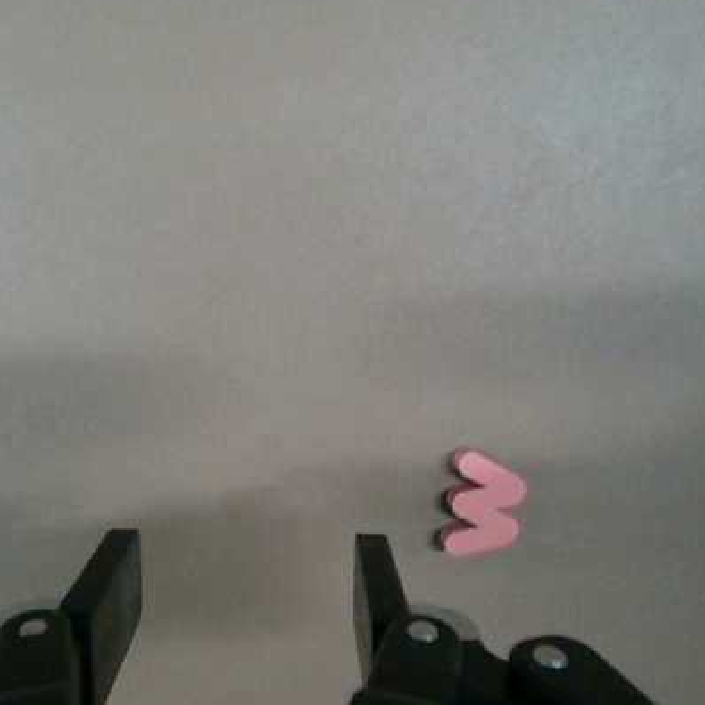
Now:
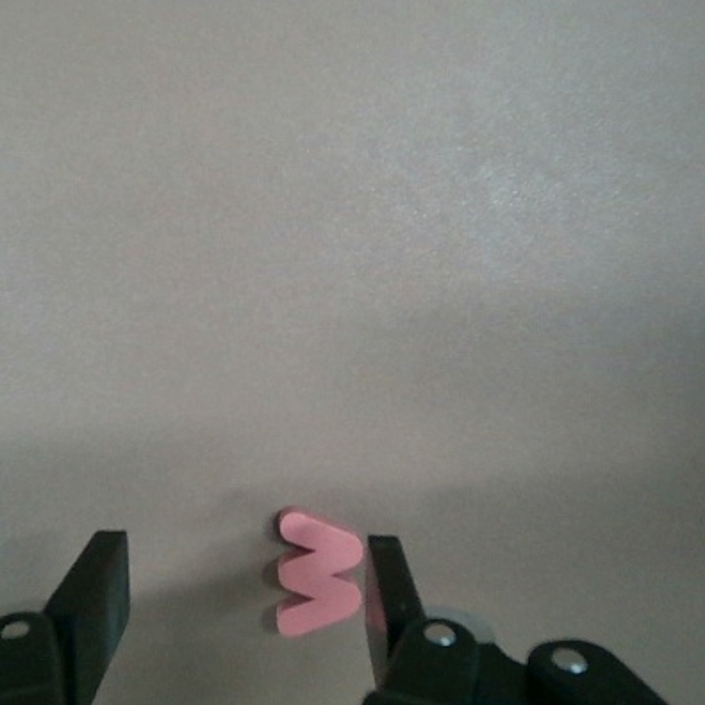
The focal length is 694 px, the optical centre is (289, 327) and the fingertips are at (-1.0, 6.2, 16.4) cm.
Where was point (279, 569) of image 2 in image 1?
[450, 498]
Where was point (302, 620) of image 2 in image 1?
[466, 543]
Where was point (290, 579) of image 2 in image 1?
[459, 507]
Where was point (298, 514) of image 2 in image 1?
[476, 455]
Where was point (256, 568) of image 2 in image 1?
[426, 495]
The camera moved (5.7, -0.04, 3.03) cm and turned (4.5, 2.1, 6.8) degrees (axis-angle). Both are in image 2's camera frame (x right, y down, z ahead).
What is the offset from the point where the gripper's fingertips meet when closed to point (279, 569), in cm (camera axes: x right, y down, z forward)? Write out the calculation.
In image 1: (450, 498)
Lens distortion: small
Corrected for the turn = (450, 498) rotated by (-4.5, -2.1, -6.8) degrees = (449, 536)
Shift in x = 449 - 279 = 170 px
Pixels from centre = 449 - 289 = 160 px
Depth = (focal length × move right - pixels from centre × move ahead) / shift = (694 × 5.7 - 160 × 3.03) / 170 = (3955.8 - 484.8) / 170 = 3471 / 170 = 20.4 cm
Right of the camera = (x - centre x) × depth / focal length = (279 - 289) × 20.4 / 694 = -0.3 cm
Down from the camera = (y - centre y) × depth / focal length = (569 - 327) × 20.4 / 694 = 7.1 cm
From the fingertips = (right, down, depth) - fingertips = (-0.3, 7.1, 20.4) - (-1.0, 6.2, 16.4) = (0.7, 0.9, 4.0) cm
Between the fingers? no
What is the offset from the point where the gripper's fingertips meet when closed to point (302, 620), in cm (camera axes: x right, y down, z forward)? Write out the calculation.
In image 1: (466, 543)
Lens distortion: small
Corrected for the turn = (466, 543) rotated by (-4.5, -2.1, -6.8) degrees = (471, 580)
Shift in x = 471 - 302 = 169 px
Pixels from centre = 471 - 289 = 182 px
Depth = (focal length × move right - pixels from centre × move ahead) / shift = (694 × 5.7 - 182 × 3.03) / 169 = (3955.8 - 551.46) / 169 = 3404.34 / 169 = 20.1 cm
Right of the camera = (x - centre x) × depth / focal length = (302 - 289) × 20.1 / 694 = 0.4 cm
Down from the camera = (y - centre y) × depth / focal length = (620 - 327) × 20.1 / 694 = 8.5 cm
From the fingertips = (right, down, depth) - fingertips = (0.4, 8.5, 20.1) - (-1.0, 6.2, 16.4) = (1.4, 2.3, 3.7) cm
Between the fingers? no
